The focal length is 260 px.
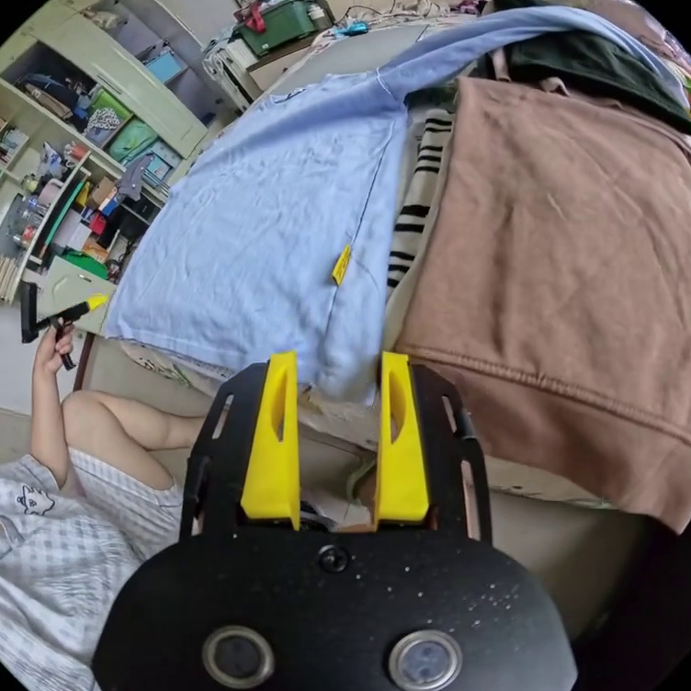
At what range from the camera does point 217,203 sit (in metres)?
0.34

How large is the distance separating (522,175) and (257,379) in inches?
8.83

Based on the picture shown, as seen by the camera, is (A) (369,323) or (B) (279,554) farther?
(A) (369,323)

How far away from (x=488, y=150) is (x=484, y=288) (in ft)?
0.44

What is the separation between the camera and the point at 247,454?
70 millimetres

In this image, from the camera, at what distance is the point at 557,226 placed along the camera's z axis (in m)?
0.13

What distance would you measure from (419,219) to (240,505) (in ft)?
0.78

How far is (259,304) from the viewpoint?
22.8 cm

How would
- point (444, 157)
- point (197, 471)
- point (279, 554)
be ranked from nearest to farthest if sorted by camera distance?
point (279, 554) < point (197, 471) < point (444, 157)

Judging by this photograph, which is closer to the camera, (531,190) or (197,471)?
(197,471)

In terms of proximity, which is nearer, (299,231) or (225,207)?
(299,231)

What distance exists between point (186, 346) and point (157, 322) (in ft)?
0.30

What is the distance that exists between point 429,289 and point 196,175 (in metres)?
0.60

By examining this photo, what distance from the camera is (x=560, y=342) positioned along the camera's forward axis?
0.375 feet

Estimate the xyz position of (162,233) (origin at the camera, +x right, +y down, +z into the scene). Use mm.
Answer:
(-341, -214, 393)

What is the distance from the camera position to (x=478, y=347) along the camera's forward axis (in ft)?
0.44

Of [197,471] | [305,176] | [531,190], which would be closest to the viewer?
[197,471]

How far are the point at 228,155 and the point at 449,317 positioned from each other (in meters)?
0.54

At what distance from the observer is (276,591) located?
0.115 feet

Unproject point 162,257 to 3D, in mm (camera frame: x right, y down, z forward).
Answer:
(-297, -147, 351)

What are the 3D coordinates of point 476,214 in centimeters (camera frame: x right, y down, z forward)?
(9.3, -9.4, 16.0)

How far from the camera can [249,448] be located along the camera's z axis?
0.235 feet

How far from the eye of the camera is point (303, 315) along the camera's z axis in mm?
207
